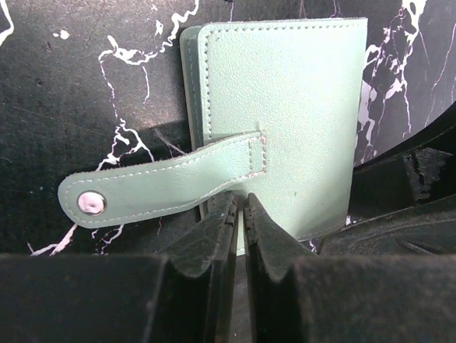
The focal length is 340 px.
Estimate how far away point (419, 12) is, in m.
0.214
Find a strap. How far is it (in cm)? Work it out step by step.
Position in the image: (145, 191)
Opposite edges: (62, 208), (265, 160)
Size in the image = √((265 - 62)² + (208 - 160)²) = 209 px
Physical size ≈ 8.0 cm
Distance from the camera = focal length · physical size / size in the image = 340 · 8.0 / 209 = 13.0 cm
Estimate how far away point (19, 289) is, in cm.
3.1
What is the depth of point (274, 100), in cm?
13.7
